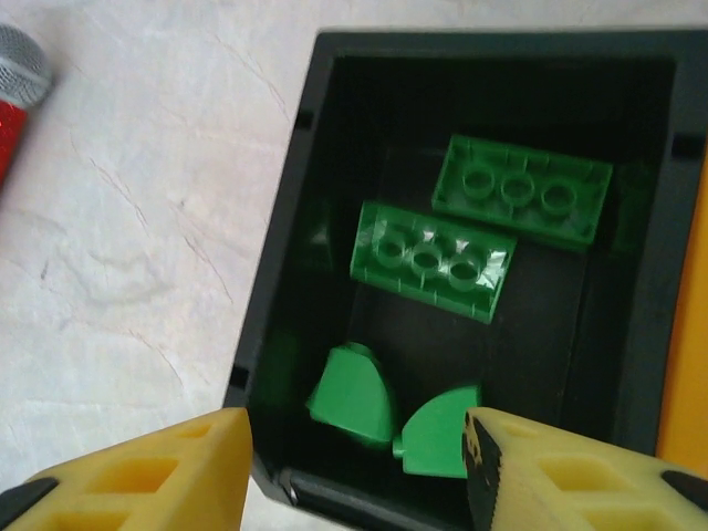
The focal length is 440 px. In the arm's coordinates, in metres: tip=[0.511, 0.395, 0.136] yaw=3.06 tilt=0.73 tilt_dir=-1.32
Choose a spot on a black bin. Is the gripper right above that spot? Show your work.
Black bin: at (569, 356)
Where the gripper would land: (424, 395)
Error right in the image ~ 0.061 m
Error up in the image ~ 0.016 m
Image right, in the arm's axes = (cos(yaw), sin(yaw)) = (cos(3.06), sin(3.06)) = (-0.997, 0.082)
Image up, in the arm's axes = (-sin(yaw), cos(yaw)) = (-0.082, -0.997)
Move = error right * image right + error up * image up = 0.061 * (-0.997, 0.082) + 0.016 * (-0.082, -0.997) = (-0.062, -0.011) m
Goal = tip + move = (0.511, 0.395) + (-0.062, -0.011) = (0.449, 0.384) m
Distance to move = sqrt((-0.062)**2 + (-0.011)**2) = 0.063 m
Lined up (within 0.02 m)? 0.063 >= 0.02, so no
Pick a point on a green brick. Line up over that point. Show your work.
Green brick: at (446, 264)
Where the gripper would land: (424, 395)
Error right in the image ~ 0.015 m
Error up in the image ~ 0.054 m
Image right, in the arm's axes = (cos(yaw), sin(yaw)) = (cos(3.06), sin(3.06)) = (-0.997, 0.082)
Image up, in the arm's axes = (-sin(yaw), cos(yaw)) = (-0.082, -0.997)
Move = error right * image right + error up * image up = 0.015 * (-0.997, 0.082) + 0.054 * (-0.082, -0.997) = (-0.019, -0.053) m
Goal = tip + move = (0.511, 0.395) + (-0.019, -0.053) = (0.492, 0.342) m
Distance to move = sqrt((-0.019)**2 + (-0.053)**2) = 0.056 m
Lined up to begin with (within 0.02 m)? 0.056 >= 0.02, so no
